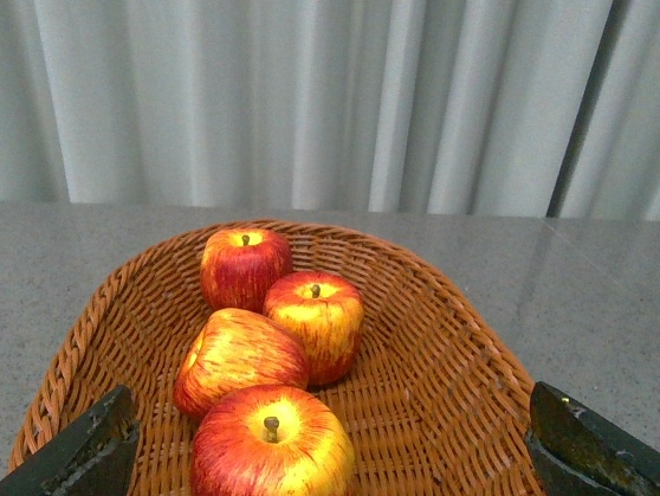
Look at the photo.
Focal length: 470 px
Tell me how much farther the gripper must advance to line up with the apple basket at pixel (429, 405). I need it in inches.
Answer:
5.3
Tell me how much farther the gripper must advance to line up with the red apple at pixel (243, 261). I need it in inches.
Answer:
8.5
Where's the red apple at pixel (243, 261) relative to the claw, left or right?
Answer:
left
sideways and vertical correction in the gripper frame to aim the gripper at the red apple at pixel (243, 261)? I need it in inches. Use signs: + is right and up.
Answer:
-1.4, -3.0
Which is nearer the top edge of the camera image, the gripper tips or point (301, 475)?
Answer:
the gripper tips
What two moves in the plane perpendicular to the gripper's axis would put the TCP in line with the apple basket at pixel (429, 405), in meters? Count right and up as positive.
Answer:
+0.081, -0.132
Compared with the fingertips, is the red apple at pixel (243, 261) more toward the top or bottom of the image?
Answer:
top
